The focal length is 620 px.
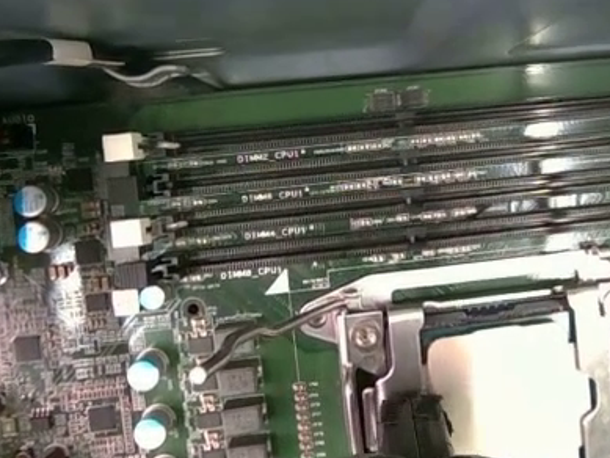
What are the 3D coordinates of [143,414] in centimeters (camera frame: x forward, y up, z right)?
(17.0, -4.8, -4.1)

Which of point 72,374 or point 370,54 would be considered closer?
point 370,54

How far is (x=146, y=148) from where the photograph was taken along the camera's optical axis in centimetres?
15.5

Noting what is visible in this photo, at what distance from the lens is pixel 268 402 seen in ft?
0.572

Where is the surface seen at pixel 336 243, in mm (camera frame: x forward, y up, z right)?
(169, -4, 9)

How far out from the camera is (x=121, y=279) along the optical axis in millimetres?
156

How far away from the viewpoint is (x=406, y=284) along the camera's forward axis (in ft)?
0.557

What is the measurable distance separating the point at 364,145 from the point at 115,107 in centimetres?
6.7

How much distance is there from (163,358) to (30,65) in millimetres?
85

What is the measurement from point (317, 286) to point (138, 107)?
0.067 meters

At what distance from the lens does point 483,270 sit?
0.169m

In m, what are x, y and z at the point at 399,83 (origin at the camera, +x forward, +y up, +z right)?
(0.165, 0.039, 0.026)

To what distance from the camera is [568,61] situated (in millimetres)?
163

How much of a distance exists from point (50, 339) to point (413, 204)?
0.336 feet

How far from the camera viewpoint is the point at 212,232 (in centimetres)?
16.9

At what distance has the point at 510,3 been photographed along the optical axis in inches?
4.35

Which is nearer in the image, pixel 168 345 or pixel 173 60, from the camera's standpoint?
pixel 173 60

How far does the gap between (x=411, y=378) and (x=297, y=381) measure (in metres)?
0.031

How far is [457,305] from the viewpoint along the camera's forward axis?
0.548 ft
